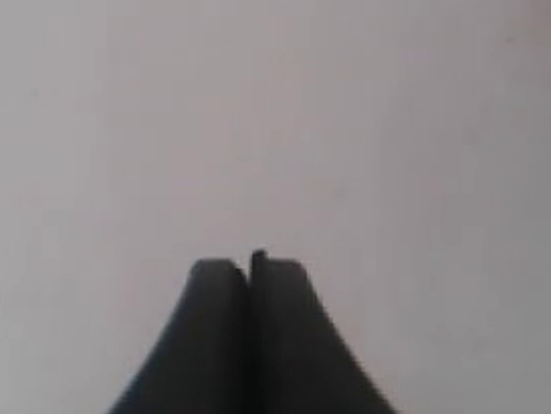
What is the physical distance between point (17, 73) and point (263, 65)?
0.055 meters

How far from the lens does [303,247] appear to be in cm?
22.9

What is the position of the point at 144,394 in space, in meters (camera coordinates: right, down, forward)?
(-0.011, 0.016, 0.088)

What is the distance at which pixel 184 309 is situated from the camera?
0.103 meters

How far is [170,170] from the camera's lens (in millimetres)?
224

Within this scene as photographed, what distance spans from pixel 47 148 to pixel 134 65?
0.027 meters

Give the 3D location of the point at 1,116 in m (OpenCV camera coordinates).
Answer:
(-0.061, -0.020, 0.218)

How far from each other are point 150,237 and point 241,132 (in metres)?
0.031

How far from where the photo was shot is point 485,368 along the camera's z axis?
0.236m

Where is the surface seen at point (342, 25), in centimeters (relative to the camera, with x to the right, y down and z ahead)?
(1.5, -4.1, 22.3)

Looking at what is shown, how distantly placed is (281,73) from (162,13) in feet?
0.099

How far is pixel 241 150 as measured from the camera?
8.83 inches

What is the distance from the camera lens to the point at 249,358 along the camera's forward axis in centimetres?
9.5

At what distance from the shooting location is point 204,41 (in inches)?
8.67

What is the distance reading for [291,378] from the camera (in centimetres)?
9.1

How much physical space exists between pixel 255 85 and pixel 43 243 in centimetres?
5.9

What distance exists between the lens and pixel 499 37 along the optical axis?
0.226 m
